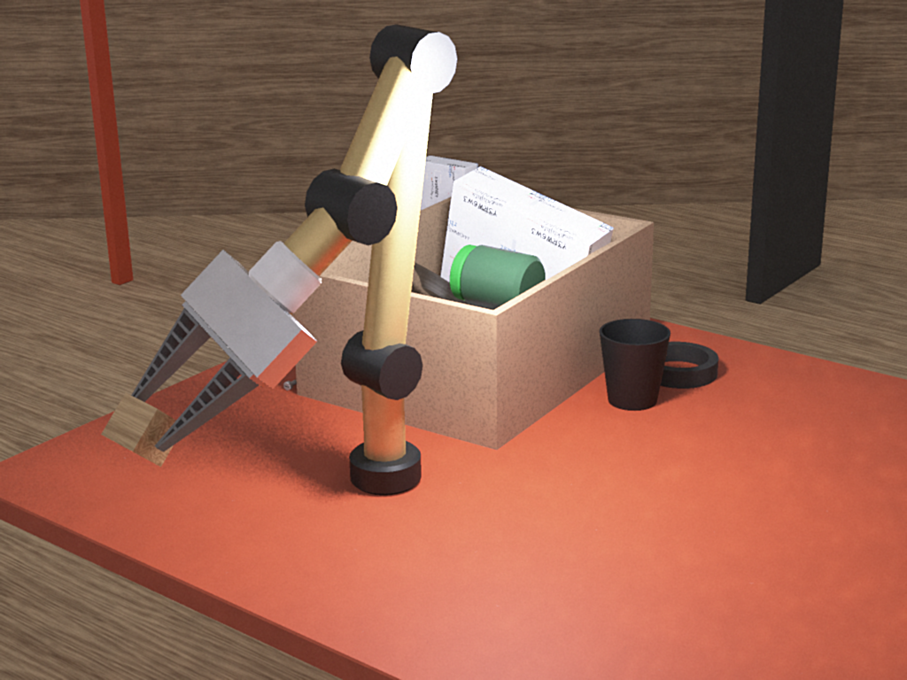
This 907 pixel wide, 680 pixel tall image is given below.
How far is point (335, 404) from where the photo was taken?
1.803m

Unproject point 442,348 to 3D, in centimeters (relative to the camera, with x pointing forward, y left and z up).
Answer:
(167.6, 1.3, -1.0)

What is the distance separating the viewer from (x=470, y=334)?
1.646 m

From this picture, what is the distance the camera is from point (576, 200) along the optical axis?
15.558 ft

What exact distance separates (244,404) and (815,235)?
2.643 metres

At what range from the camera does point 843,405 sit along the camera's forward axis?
1782 millimetres

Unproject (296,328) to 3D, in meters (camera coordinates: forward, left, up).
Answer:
(1.328, 0.145, 0.010)

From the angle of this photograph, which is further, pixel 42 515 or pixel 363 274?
pixel 363 274

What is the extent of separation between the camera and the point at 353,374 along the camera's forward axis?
1.557m

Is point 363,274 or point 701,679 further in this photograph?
point 363,274

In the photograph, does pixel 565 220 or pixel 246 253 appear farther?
pixel 246 253

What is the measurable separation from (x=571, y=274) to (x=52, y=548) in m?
1.432

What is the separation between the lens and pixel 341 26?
4.500 m

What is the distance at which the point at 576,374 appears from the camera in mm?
1818

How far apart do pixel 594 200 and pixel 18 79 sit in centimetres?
188.8

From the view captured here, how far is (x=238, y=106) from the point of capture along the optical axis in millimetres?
4587

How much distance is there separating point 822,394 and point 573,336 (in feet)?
1.067
